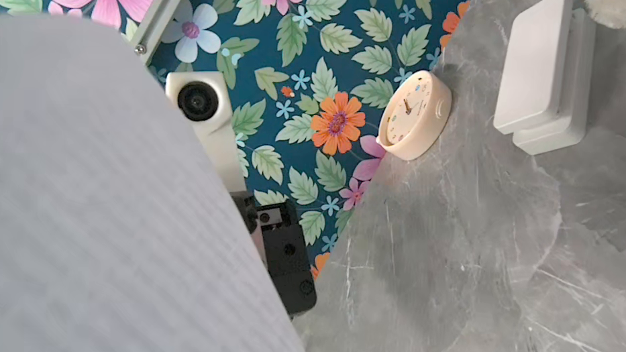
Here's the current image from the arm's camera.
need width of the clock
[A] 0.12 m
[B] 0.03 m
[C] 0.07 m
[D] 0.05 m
[A] 0.12 m

